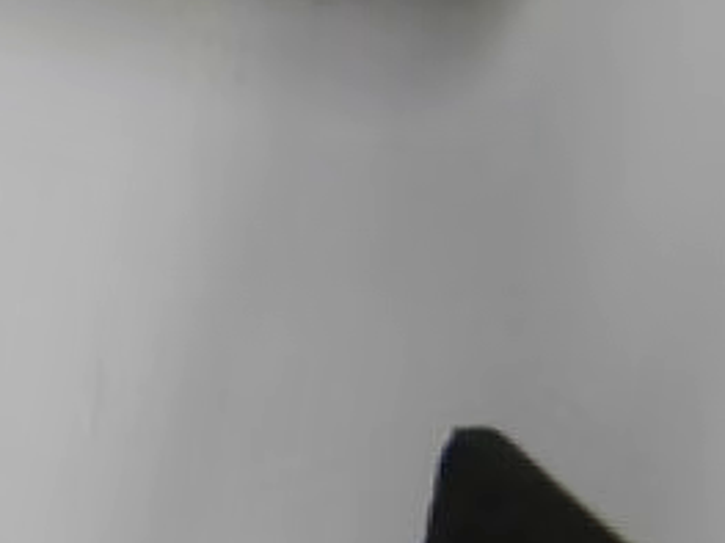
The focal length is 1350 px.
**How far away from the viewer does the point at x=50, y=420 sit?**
0.327 metres.

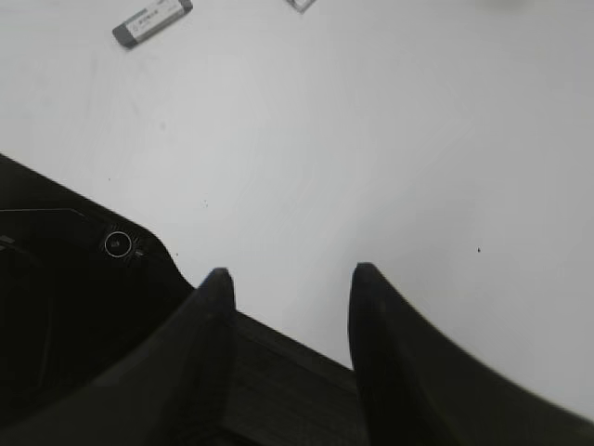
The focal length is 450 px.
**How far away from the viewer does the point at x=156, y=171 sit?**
0.359 metres.

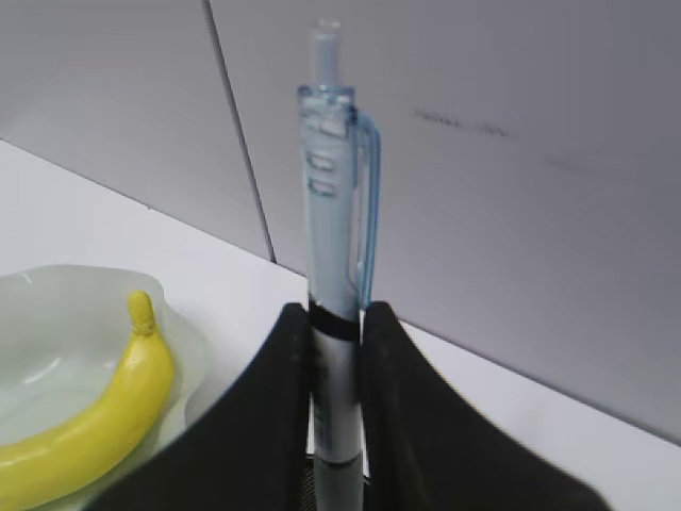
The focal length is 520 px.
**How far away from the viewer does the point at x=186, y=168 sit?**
0.373 metres.

